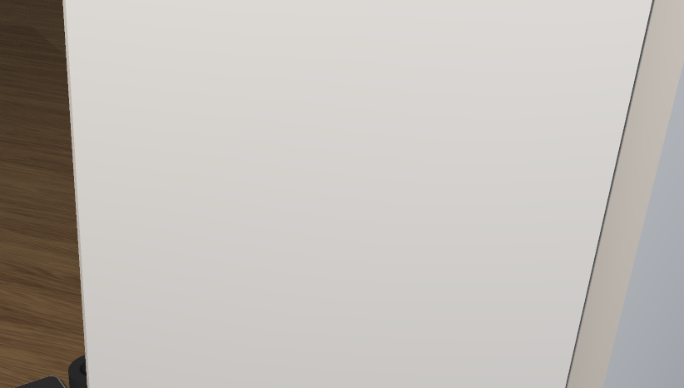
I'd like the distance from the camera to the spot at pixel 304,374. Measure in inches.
~11.0 inches
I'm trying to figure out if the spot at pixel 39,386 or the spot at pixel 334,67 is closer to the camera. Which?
The spot at pixel 334,67
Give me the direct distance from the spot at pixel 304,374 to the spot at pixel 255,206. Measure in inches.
~2.6 inches
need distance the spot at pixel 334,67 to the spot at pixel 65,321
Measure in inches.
~31.6 inches
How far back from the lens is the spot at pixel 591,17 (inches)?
~8.9 inches
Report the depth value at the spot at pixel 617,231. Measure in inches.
~10.0 inches
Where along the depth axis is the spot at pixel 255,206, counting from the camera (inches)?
~10.0 inches
